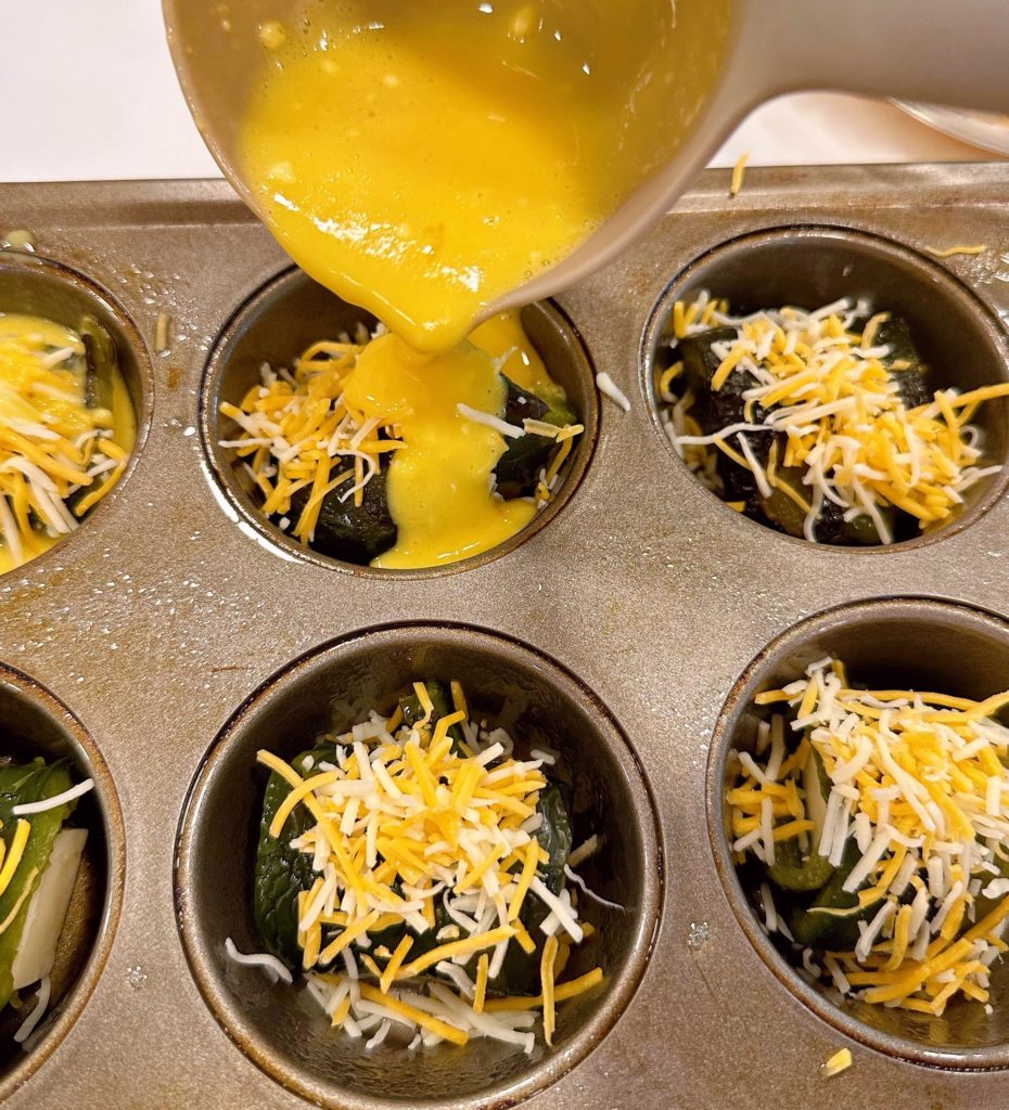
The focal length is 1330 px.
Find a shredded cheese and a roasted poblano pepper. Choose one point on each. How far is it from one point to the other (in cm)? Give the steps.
Shredded cheese: pixel (418, 866), depth ≈ 20.1 cm
Roasted poblano pepper: pixel (301, 873), depth ≈ 21.0 cm
Gap across the image ≈ 1.9 cm
Depth gap = 21.0 - 20.1 = 0.9 cm
Total distance = √(gap across the image² + depth gap²) = √(1.9² + 0.9²) = 2.1 cm
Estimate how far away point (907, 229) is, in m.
0.255
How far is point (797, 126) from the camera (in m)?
0.282
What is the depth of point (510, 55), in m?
0.201
